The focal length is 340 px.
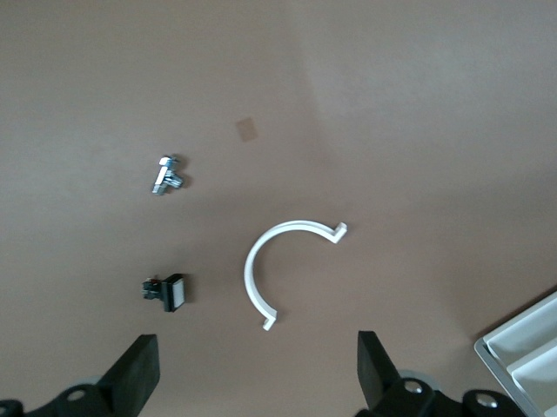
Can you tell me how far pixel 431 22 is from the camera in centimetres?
42.2

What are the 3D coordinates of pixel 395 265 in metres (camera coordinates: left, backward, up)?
(-0.167, -0.492, -0.078)

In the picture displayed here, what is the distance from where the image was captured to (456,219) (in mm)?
471

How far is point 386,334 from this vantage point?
20.34 inches

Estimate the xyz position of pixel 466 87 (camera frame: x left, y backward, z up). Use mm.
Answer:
(-240, -434, 163)

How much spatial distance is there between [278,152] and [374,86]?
0.15m

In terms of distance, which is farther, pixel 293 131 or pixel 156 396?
pixel 156 396

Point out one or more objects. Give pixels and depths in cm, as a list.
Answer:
- black clip [165, 292]: 49.7 cm

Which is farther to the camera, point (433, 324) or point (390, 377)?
point (433, 324)

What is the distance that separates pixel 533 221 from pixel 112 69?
62.2cm

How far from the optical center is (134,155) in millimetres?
489

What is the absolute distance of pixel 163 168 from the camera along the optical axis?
0.48m

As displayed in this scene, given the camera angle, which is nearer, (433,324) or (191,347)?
(433,324)

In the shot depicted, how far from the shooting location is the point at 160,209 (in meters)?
0.50

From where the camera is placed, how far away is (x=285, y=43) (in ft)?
1.45

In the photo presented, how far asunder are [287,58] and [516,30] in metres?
0.29

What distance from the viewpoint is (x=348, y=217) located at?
483 mm

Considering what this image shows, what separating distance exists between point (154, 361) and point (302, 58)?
40.9 centimetres
